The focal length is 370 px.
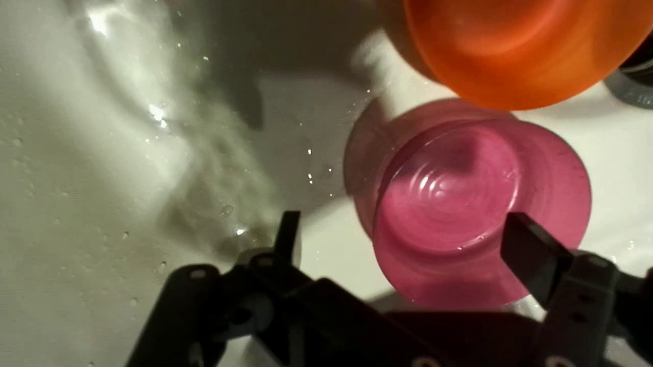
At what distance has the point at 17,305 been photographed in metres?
0.211

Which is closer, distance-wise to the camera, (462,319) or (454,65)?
(462,319)

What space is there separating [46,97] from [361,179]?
0.547 ft

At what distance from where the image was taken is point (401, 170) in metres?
0.216

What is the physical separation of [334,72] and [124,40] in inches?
4.22

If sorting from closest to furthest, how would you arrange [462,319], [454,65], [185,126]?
[462,319]
[454,65]
[185,126]

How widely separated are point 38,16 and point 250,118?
0.342ft

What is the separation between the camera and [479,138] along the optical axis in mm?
211

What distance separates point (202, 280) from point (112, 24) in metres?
0.150

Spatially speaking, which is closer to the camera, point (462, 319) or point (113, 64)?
point (462, 319)

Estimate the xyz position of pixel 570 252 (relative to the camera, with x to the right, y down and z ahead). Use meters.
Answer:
(0.080, 0.022, 0.125)

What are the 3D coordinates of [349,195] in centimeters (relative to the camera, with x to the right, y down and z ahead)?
(1.2, 0.7, 23.1)

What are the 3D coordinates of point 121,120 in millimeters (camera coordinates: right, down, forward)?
(-110, -35, 199)

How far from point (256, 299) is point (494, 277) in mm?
166

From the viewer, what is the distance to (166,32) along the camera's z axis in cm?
19.0

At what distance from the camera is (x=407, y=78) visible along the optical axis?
20.3 cm

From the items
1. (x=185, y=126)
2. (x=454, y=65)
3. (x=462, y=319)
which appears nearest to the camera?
(x=462, y=319)

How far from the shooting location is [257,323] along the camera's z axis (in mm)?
117

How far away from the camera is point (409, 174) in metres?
0.219

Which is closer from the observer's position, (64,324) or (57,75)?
(57,75)

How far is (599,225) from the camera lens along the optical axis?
0.249 metres

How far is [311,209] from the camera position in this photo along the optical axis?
0.772 feet

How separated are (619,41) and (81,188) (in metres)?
0.265
